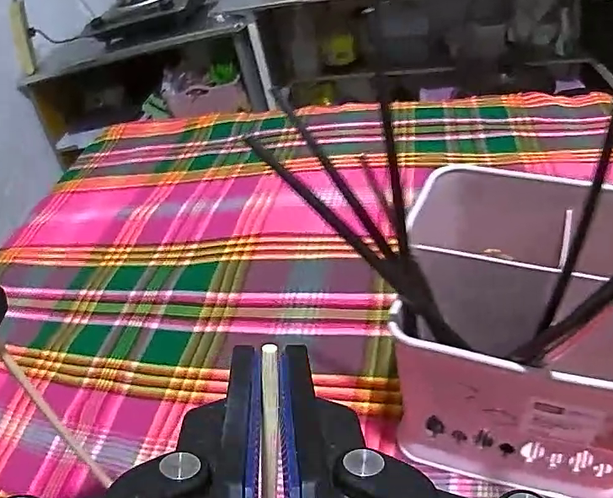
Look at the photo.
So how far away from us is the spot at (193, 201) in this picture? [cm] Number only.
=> 54.6
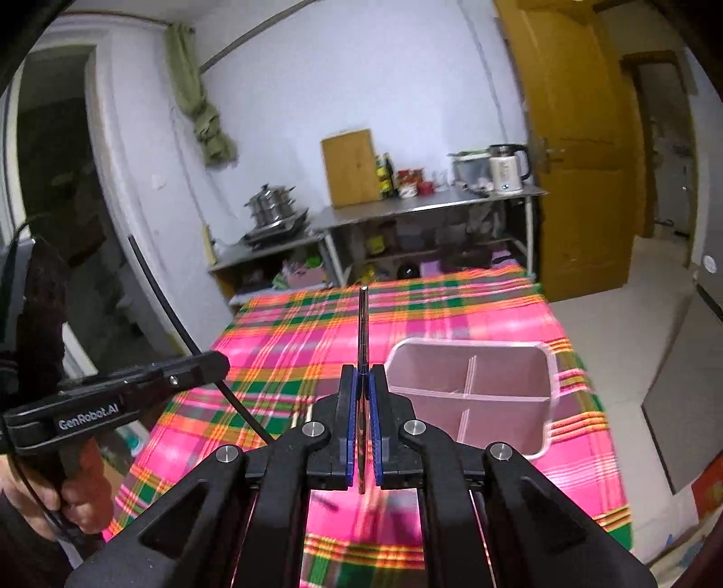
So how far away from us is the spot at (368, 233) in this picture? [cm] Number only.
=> 158.7
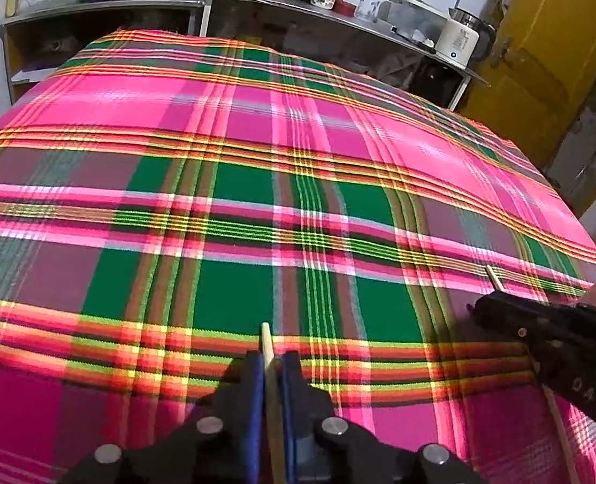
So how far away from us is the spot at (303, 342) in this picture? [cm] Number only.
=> 13.4
